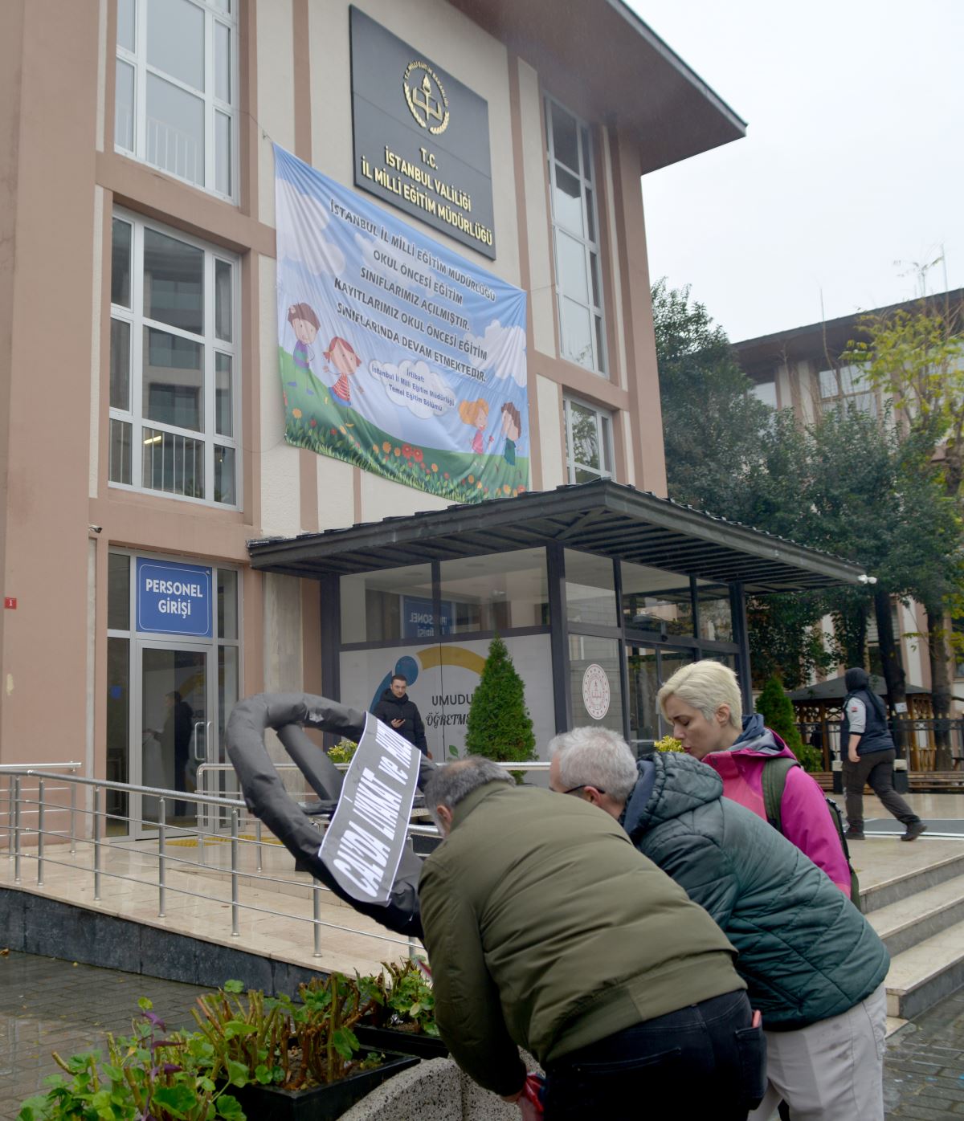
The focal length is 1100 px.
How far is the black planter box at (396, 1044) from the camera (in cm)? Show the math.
Endpoints: (355, 1033), (448, 1051)
Physical span ≈ 29.3 cm
Span in the image = √((448 − 355)² + (1051 − 1033)²) = 95 px
Depth = focal length × physical span / span in the image = 1100 × 29.3 / 95 = 339.3 cm
